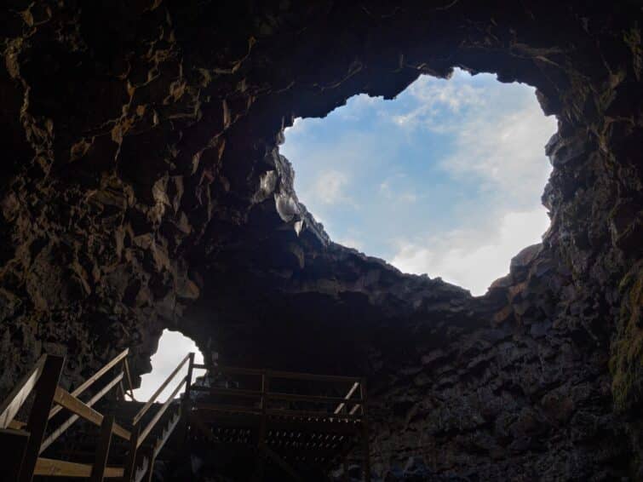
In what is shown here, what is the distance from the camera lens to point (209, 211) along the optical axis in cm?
1471

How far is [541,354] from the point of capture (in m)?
16.0

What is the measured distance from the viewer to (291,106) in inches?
583

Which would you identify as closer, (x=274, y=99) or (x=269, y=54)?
(x=269, y=54)

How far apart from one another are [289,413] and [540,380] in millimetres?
10454

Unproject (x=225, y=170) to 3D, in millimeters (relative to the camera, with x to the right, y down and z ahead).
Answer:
(-3205, -2340, 14727)

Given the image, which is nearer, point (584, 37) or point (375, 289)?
point (584, 37)

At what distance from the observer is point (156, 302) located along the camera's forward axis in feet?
47.4

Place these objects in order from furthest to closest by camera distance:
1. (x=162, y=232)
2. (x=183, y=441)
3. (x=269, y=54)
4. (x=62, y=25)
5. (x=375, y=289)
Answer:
1. (x=375, y=289)
2. (x=162, y=232)
3. (x=269, y=54)
4. (x=183, y=441)
5. (x=62, y=25)

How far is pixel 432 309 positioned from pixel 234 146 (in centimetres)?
1055

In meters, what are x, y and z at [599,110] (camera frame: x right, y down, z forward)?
(7.73, -3.64, 12.30)

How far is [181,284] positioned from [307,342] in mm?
6748

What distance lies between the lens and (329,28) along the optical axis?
501 inches

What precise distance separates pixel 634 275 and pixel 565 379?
4.68 meters

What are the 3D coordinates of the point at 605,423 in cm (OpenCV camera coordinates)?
(834, 537, 1301)

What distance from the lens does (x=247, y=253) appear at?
17.5 meters

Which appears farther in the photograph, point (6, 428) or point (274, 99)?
point (274, 99)

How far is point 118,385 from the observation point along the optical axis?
910cm

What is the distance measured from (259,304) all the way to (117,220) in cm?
877

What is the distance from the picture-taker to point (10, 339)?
28.4ft

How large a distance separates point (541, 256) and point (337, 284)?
8.26 m

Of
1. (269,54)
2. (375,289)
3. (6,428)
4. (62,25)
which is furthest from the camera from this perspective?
(375,289)

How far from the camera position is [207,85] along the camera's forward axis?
35.1 ft
